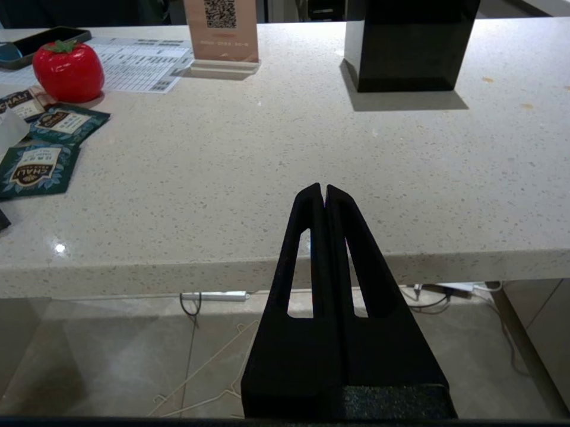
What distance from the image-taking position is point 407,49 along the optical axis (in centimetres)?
49.5

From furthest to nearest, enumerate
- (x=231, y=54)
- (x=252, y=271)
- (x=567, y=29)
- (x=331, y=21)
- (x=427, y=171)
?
(x=331, y=21), (x=567, y=29), (x=231, y=54), (x=427, y=171), (x=252, y=271)

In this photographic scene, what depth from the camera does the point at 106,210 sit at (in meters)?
0.368

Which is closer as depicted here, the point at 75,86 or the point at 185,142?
the point at 185,142

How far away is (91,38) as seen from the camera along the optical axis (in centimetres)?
71.9

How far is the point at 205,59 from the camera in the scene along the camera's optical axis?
2.025 ft

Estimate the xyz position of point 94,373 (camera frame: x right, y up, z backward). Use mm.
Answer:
(-575, -485, -1158)

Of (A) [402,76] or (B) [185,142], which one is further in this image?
(A) [402,76]

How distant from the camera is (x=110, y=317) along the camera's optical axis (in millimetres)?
1286

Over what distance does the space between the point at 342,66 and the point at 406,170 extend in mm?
278

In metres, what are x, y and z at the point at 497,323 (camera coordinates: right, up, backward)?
(0.687, -0.355, -1.224)

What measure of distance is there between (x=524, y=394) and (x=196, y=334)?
0.987m

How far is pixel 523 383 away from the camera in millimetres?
1092

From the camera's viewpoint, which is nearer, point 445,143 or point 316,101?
point 445,143

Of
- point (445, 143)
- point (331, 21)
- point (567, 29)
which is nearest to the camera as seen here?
point (445, 143)

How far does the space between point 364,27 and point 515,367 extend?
1113mm

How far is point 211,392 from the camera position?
3.642ft

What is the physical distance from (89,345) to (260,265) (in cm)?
114.4

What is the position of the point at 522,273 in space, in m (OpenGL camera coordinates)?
(0.212, -0.054, -0.338)

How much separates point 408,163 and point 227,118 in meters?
0.231

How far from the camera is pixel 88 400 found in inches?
43.50

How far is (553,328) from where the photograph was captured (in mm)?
995

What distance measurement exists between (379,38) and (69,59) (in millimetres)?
389
